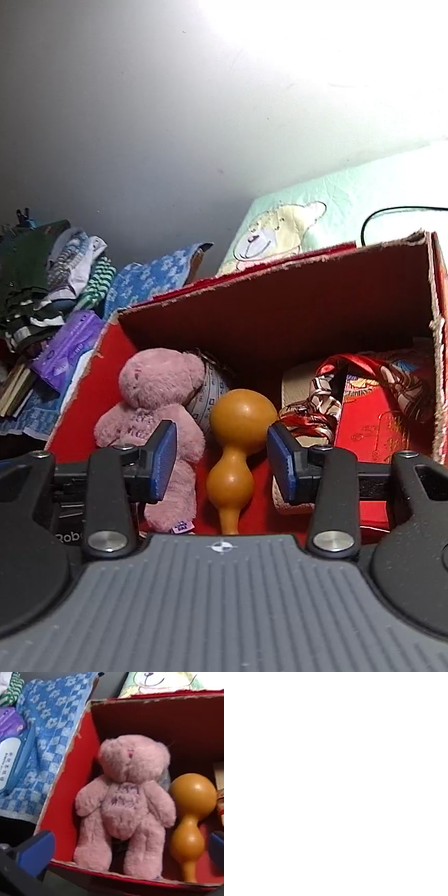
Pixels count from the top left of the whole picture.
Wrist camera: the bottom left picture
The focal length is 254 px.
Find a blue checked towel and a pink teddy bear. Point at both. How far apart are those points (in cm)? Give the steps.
Blue checked towel: at (54, 722), depth: about 53.1 cm
Pink teddy bear: at (125, 801), depth: about 24.4 cm
Gap across the image: about 21.4 cm
Depth gap = 53.1 - 24.4 = 28.7 cm
Distance = sqrt(gap across the image^2 + depth gap^2) = sqrt(21.4^2 + 28.7^2) = 35.8 cm
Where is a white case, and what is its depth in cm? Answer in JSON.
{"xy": [2, 763], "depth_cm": 48.4}
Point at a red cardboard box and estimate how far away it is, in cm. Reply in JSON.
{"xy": [71, 780], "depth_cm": 24.9}
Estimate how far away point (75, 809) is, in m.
0.255
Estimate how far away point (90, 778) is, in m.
0.285
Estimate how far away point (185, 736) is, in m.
0.296
